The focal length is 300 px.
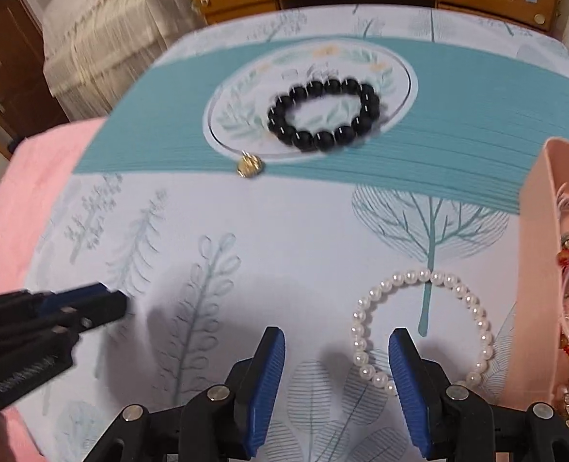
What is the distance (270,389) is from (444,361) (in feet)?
0.293

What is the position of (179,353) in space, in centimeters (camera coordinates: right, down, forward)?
(-6.8, 7.3, 16.5)

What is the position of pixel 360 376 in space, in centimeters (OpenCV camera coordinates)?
(3.6, 7.1, 13.0)

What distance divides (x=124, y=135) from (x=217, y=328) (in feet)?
0.972

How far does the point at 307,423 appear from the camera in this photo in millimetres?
126

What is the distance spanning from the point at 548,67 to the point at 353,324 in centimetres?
36.8

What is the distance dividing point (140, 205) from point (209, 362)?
0.157 metres

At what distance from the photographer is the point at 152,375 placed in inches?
6.46

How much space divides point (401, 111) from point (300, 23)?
0.259m

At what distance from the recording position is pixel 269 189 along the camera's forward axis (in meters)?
0.204

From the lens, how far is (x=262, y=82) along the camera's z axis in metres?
0.281

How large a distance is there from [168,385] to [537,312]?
0.677 feet

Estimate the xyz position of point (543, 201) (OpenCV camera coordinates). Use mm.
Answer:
(128, -20, 107)

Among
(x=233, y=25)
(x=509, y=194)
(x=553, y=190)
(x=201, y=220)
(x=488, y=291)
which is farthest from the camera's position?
(x=233, y=25)

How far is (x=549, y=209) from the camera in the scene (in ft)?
0.323

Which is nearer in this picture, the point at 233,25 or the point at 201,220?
the point at 201,220

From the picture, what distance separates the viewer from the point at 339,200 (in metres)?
0.183

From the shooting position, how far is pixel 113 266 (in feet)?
0.723

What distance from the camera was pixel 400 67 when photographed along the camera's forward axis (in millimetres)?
241

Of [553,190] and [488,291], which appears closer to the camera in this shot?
[553,190]

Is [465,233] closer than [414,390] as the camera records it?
No

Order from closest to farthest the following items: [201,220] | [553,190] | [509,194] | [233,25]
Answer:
[553,190] < [509,194] < [201,220] < [233,25]

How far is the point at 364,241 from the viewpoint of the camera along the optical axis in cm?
16.4
